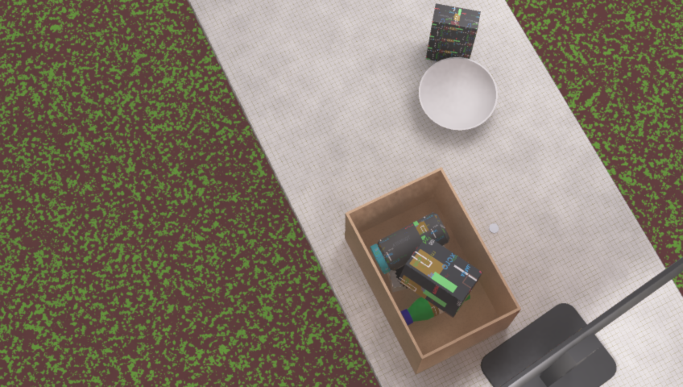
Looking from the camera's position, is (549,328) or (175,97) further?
(175,97)

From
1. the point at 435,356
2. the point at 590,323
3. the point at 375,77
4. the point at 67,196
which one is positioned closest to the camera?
the point at 590,323

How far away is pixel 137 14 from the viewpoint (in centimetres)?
339.5

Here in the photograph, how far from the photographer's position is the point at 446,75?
2285 millimetres

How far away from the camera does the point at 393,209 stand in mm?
2148

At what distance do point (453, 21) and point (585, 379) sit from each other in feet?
2.387

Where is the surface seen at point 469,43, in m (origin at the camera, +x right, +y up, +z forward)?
(0.254, 0.297, 2.209)

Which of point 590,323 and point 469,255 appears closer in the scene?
point 590,323

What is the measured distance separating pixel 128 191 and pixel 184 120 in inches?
10.55

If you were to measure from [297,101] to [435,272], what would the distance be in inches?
20.51

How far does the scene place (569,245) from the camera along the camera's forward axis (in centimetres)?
218.9

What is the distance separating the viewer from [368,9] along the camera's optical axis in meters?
2.350

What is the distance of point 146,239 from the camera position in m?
3.170

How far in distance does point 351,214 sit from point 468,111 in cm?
39.2

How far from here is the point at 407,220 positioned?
2.200 m

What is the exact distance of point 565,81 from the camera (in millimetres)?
3330

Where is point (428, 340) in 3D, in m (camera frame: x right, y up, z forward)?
(0.166, -0.282, 2.125)

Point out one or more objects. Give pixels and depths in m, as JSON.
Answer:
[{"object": "box", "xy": [440, 276], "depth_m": 1.966}, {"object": "bowl", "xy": [457, 93], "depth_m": 2.285}]
